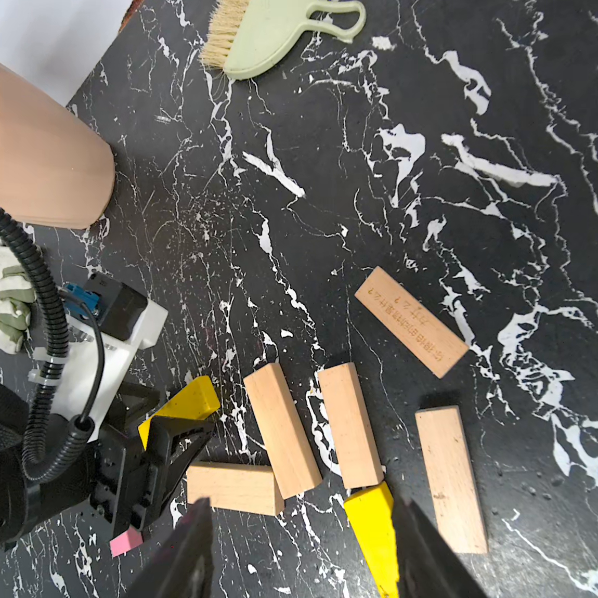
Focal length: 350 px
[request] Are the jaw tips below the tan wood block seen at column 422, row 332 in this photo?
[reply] yes
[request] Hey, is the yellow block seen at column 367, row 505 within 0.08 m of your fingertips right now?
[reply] no
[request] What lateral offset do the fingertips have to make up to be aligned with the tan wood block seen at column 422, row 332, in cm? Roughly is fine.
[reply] 7 right
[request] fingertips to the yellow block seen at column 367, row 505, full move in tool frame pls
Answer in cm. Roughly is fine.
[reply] 4 right, 12 down, 9 forward
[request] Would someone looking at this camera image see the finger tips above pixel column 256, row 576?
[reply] yes
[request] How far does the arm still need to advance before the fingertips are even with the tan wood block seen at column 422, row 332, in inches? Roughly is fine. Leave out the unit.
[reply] 5
